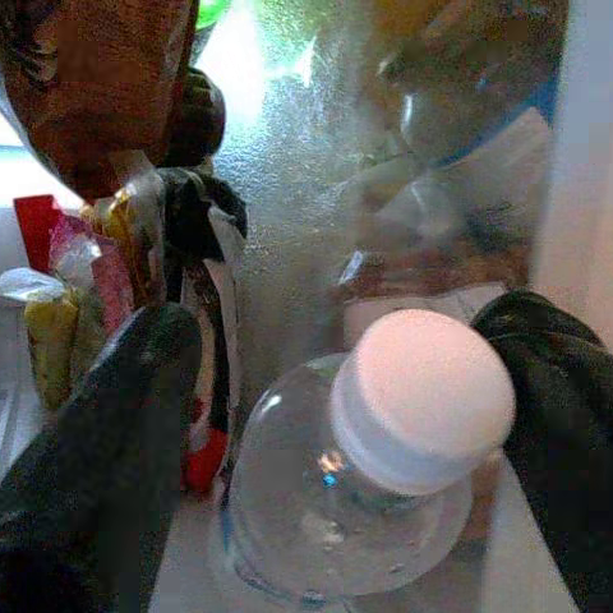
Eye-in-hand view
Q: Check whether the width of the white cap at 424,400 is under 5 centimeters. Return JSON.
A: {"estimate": true}
